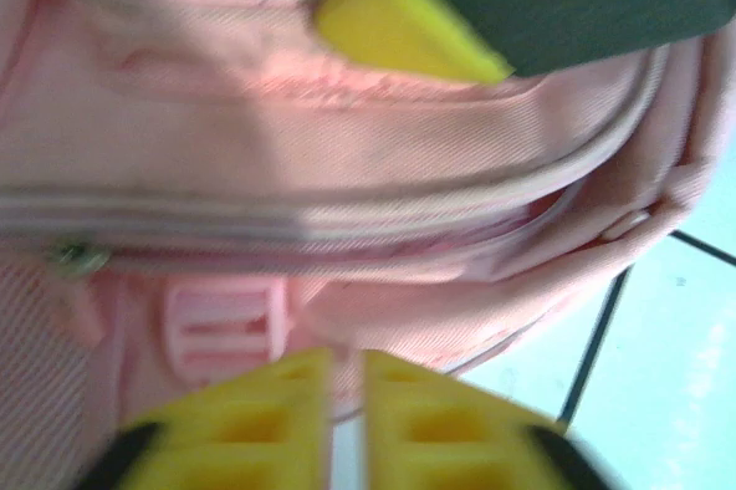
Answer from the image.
To line the gripper up with the pink buckle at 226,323 along the image's horizontal axis, should it move left or right?
Options: left | right
left

To bring the pink buckle over to the backpack at 202,195, does the robot need to move it down or up in the image?
Options: up | down
up

which way from the jaws is the backpack at 202,195 in the image, right or left?
Options: right | left
left

